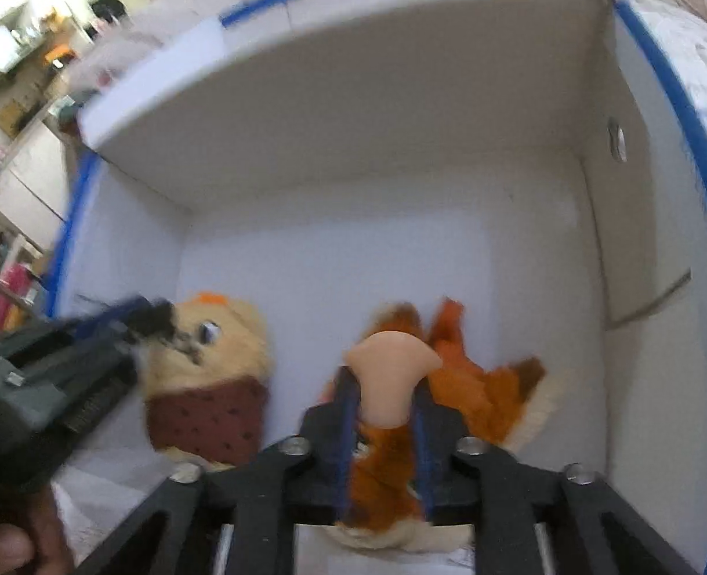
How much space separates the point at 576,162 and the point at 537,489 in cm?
19.5

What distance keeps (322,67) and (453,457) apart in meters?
0.167

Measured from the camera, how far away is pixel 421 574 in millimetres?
108

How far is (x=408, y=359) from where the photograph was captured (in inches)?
4.06

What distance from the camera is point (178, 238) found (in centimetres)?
29.5

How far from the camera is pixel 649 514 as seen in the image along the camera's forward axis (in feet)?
0.247

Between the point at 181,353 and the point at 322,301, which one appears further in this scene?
the point at 322,301

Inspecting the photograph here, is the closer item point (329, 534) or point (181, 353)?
point (329, 534)

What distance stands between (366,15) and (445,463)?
0.527 ft

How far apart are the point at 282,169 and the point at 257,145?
3.0cm

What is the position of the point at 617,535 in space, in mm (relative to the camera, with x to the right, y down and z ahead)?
(48, 47, 41)

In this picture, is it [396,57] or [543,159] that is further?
[543,159]

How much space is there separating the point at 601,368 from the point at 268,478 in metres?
0.166

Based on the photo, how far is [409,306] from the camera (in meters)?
0.181

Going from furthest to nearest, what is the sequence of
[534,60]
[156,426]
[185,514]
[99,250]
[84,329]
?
[99,250] → [156,426] → [84,329] → [534,60] → [185,514]

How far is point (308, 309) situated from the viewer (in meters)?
0.225

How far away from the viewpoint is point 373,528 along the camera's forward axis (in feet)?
0.398

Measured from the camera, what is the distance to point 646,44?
0.221 ft

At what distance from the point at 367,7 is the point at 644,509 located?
231 mm

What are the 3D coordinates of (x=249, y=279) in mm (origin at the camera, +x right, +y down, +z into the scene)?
(-76, -5, 253)

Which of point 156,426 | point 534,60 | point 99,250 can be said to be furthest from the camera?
point 99,250

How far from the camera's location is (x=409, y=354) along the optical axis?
104 millimetres

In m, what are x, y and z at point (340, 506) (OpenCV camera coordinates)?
(-0.004, 0.046, 0.065)
